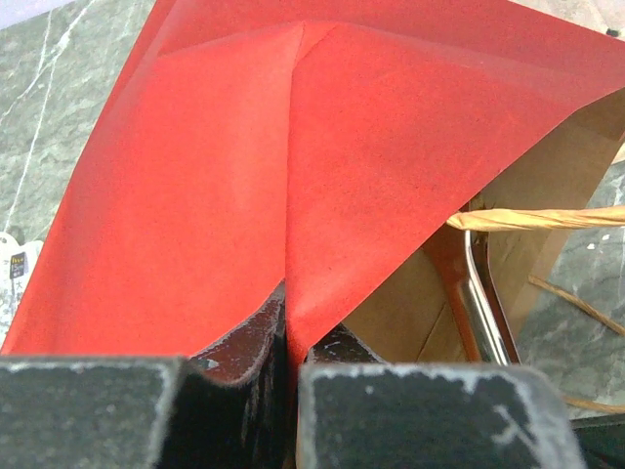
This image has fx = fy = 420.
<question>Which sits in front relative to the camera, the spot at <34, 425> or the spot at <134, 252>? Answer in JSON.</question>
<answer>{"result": "spot at <34, 425>"}</answer>
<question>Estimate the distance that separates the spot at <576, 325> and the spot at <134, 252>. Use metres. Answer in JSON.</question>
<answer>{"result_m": 0.272}</answer>
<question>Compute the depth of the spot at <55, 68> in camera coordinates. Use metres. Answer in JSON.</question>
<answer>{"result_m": 0.447}</answer>
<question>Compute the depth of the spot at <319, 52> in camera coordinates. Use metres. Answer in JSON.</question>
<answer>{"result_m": 0.165}</answer>
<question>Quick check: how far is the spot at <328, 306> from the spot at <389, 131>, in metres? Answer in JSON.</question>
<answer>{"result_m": 0.062}</answer>
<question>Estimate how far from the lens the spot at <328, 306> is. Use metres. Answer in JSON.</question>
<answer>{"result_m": 0.107}</answer>
